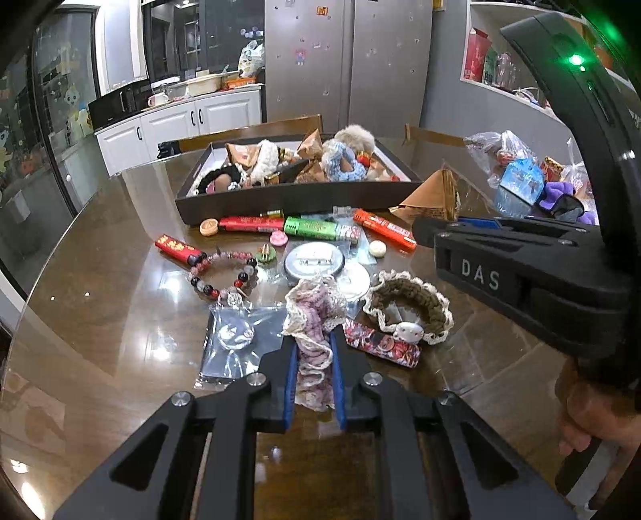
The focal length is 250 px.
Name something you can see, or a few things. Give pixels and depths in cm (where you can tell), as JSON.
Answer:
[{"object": "clear plastic bag", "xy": [236, 340]}, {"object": "counter", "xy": [120, 320], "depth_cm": 18.8}, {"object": "olive lace-trimmed scrunchie", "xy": [409, 308]}, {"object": "floral tube", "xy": [381, 344], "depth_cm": 17.2}, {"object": "pink crocheted scrunchie", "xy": [315, 320], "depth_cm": 11.1}]

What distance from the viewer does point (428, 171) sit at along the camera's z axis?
16.70 inches

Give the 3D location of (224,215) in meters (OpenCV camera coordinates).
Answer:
(-0.108, -0.064, 0.280)

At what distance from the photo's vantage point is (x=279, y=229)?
0.27 metres

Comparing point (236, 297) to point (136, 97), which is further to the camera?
point (136, 97)

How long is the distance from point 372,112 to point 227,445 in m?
1.48

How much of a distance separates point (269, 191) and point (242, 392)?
236mm

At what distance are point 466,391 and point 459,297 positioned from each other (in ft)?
0.32

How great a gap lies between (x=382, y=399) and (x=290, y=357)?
0.04m

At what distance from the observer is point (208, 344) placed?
0.591 ft

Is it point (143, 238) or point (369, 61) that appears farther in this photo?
point (369, 61)

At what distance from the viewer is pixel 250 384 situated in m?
0.08

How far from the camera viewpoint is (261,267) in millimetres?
238

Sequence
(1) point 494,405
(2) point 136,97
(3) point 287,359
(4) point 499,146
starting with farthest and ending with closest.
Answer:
(2) point 136,97 → (4) point 499,146 → (1) point 494,405 → (3) point 287,359

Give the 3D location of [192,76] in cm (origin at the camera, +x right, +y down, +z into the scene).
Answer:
(-97.3, -154.4, 134.7)

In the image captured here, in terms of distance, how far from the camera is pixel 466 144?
671 millimetres

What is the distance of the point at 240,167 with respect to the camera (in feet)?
0.94

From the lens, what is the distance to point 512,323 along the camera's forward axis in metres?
0.19
